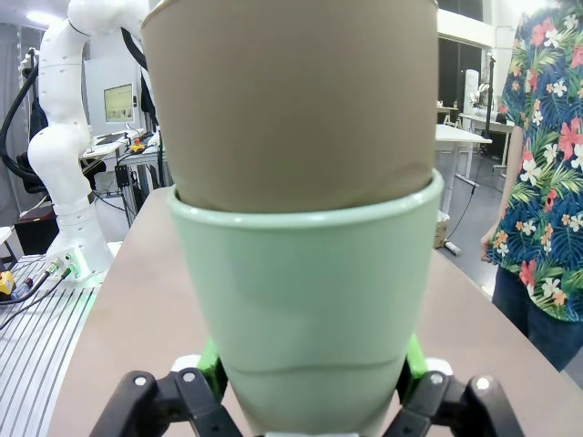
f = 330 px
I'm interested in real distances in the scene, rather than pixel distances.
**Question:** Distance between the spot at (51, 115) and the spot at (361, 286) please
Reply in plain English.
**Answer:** The 3D distance between the spot at (51, 115) and the spot at (361, 286) comes to 814 mm.

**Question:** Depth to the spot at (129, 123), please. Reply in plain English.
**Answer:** The depth of the spot at (129, 123) is 2960 mm.

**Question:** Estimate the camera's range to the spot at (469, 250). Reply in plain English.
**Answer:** Relative to the camera, the spot at (469, 250) sits at a depth of 2375 mm.

